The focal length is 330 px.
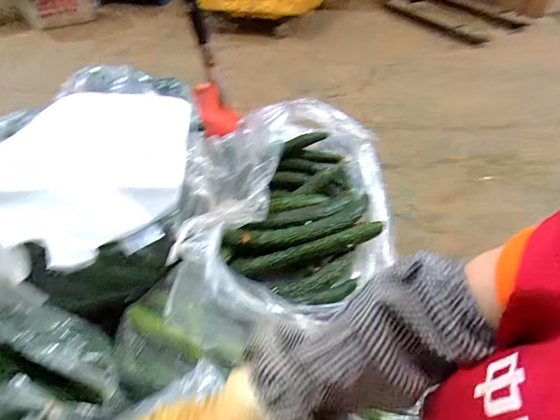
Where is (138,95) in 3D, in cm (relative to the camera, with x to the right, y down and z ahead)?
(-30.4, -24.6, 71.3)

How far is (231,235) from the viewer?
60.7 centimetres

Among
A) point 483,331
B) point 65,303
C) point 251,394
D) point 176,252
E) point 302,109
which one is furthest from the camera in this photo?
point 302,109

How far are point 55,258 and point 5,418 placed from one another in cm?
22.3

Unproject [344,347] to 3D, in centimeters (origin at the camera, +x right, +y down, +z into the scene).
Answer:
(5.8, 12.3, 29.6)

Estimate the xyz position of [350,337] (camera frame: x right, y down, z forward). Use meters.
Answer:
(0.063, 0.115, 0.298)

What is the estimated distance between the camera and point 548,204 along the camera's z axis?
165.7 centimetres

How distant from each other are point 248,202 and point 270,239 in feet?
0.26

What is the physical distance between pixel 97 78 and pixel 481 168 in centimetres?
193.0

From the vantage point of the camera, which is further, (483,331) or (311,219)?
(311,219)

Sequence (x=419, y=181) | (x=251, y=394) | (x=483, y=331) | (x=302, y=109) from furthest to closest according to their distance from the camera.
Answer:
(x=419, y=181) > (x=302, y=109) > (x=251, y=394) > (x=483, y=331)

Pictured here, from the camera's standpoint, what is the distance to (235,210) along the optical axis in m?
0.58

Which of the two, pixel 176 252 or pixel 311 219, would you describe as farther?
pixel 311 219

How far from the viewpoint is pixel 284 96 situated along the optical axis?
266.5cm

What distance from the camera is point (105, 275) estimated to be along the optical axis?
57.6 cm

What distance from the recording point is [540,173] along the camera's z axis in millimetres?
1783

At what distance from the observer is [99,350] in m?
0.53

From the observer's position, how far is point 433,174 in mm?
1882

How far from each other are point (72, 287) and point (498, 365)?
0.62 m

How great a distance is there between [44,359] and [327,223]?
19.62 inches

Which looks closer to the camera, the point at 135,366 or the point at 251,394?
the point at 251,394

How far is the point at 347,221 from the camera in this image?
63.1cm

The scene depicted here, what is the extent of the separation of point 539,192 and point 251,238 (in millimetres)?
1786
